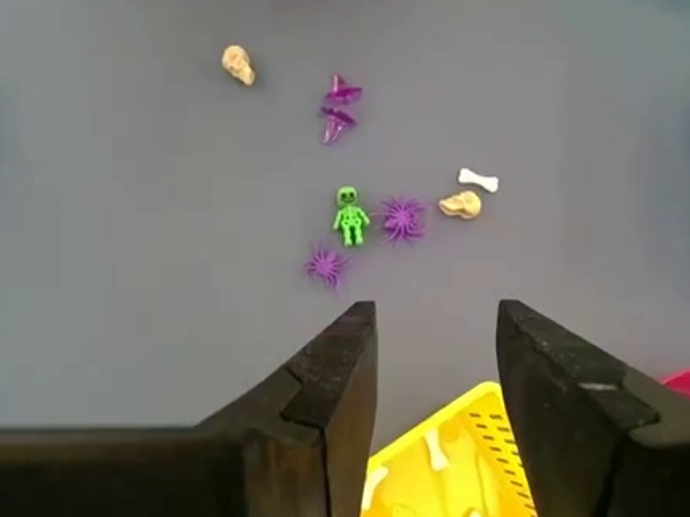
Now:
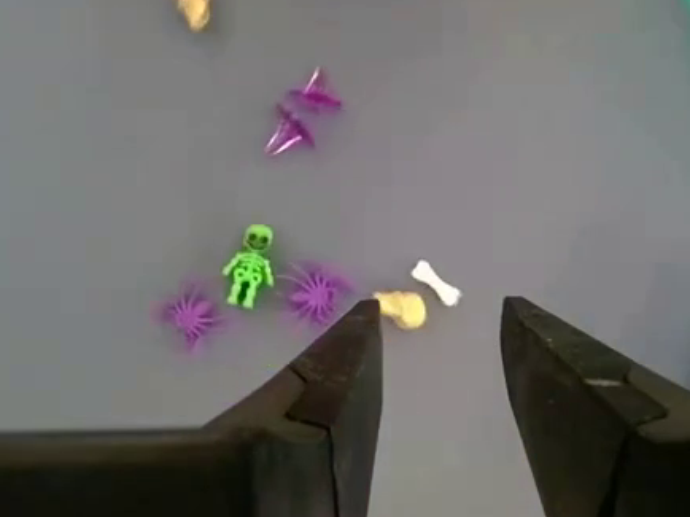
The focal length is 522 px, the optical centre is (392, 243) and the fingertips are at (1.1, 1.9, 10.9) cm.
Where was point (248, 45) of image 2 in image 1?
[285, 79]
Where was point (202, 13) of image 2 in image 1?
[249, 73]
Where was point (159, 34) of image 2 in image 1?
[227, 97]
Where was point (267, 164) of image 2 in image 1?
[331, 148]
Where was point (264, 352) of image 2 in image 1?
[383, 269]
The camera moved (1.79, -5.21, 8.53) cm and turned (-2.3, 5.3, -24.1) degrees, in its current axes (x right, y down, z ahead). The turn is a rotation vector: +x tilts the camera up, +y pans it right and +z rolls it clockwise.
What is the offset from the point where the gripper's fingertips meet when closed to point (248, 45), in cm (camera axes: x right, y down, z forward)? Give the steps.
Same point in image 1: (285, 79)
Lens distortion: small
Without the rotation = (285, 79) rotated by (2.3, -5.3, 24.1) degrees = (317, 12)
Shift in x = 317 - 248 = 69 px
Pixels from centre = 317 - 392 = -75 px
Depth = (focal length * move right - pixels from centre * move ahead) / shift = (522 * 1.79 - (-75) * 8.53) / 69 = (934.38 - (-639.75)) / 69 = 1574.13 / 69 = 22.8 cm
Right of the camera = (x - centre x) * depth / focal length = (248 - 392) * 22.8 / 522 = -6.3 cm
Down from the camera = (y - centre y) * depth / focal length = (45 - 243) * 22.8 / 522 = -8.6 cm
Offset = (right, down, depth) - fingertips = (-6.3, -8.6, 22.8) - (1.1, 1.9, 10.9) = (-7.4, -10.5, 11.9) cm
Would the fingertips close on that exact spot? no
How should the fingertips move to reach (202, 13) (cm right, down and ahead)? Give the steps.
Same point in image 1: (249, 73)
Lens distortion: small
Without the rotation = (249, 73) rotated by (2.3, -5.3, 24.1) degrees = (285, -10)
Shift in x = 285 - 202 = 83 px
Pixels from centre = 285 - 392 = -107 px
Depth = (focal length * move right - pixels from centre * move ahead) / shift = (522 * 1.79 - (-107) * 8.53) / 83 = (934.38 - (-912.71)) / 83 = 1847.09 / 83 = 22.3 cm
Right of the camera = (x - centre x) * depth / focal length = (202 - 392) * 22.3 / 522 = -8.1 cm
Down from the camera = (y - centre y) * depth / focal length = (13 - 243) * 22.3 / 522 = -9.8 cm
Offset = (right, down, depth) - fingertips = (-8.1, -9.8, 22.3) - (1.1, 1.9, 10.9) = (-9.2, -11.7, 11.4) cm
Would the fingertips close on that exact spot? no
